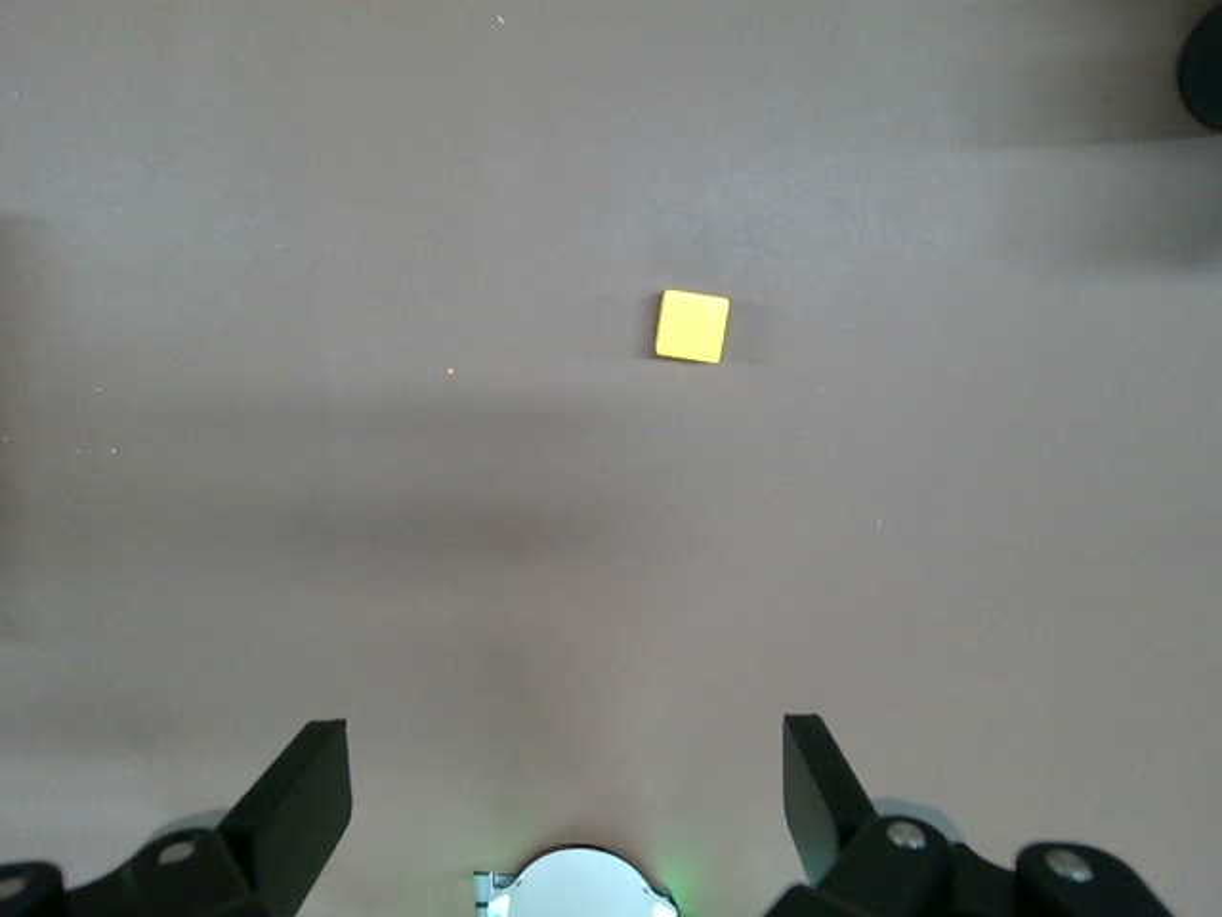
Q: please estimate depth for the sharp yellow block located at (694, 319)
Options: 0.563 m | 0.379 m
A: 0.563 m
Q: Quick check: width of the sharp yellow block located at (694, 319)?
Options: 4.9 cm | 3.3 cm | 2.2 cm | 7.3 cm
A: 4.9 cm
